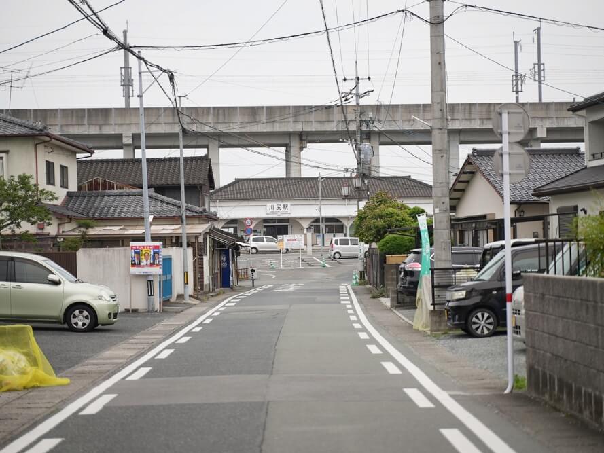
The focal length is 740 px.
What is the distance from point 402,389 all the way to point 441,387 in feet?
1.70

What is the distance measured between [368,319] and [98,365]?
935cm

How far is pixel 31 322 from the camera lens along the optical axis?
17.3 meters

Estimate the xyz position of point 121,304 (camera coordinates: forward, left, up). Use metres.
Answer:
(23.33, 5.72, -2.47)

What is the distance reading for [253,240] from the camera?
218ft

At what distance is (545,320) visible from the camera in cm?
764

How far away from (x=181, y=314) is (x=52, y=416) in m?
15.3

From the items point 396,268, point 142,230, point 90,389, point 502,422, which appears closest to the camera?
point 502,422

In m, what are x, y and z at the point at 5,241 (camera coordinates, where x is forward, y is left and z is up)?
(27.10, 10.91, -0.55)

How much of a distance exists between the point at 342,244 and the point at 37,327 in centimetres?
4568

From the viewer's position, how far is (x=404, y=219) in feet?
119

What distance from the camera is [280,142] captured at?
198 feet

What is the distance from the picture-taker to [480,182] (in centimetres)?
3291

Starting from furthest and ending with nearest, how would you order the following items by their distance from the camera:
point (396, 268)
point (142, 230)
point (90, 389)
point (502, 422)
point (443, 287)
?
point (142, 230), point (396, 268), point (443, 287), point (90, 389), point (502, 422)

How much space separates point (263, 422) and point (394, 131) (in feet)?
170

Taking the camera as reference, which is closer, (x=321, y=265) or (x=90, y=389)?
(x=90, y=389)

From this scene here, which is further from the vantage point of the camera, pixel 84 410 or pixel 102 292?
pixel 102 292

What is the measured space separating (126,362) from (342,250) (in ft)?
166

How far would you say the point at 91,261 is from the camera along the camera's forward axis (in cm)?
2350

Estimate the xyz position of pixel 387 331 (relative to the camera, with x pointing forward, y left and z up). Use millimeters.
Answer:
(16375, -1898, -2335)

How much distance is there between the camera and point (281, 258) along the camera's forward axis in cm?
5643

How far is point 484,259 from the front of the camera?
17.9m

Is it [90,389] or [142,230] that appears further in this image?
[142,230]
